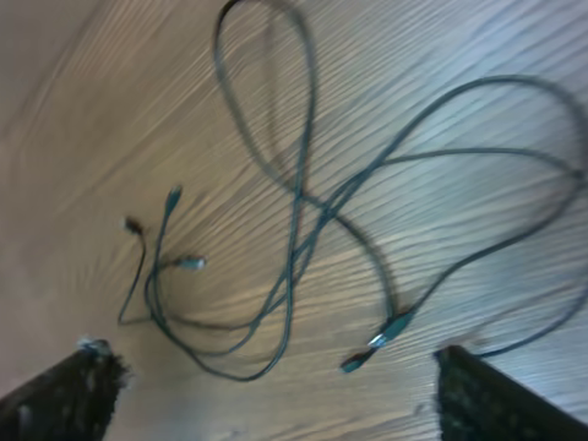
pixel x=397, y=300 vs pixel x=108, y=167 nearer camera: pixel x=397, y=300
depth at pixel x=560, y=286: 12 inches
pixel x=222, y=273 depth: 18 inches
pixel x=288, y=184 camera depth: 15 inches
estimated depth of pixel x=260, y=216: 16 inches
pixel x=64, y=42 z-depth: 19 inches
Euclidean distance pixel x=288, y=184 to pixel x=560, y=286: 9 inches
dist pixel x=222, y=273 to pixel x=108, y=167: 8 inches
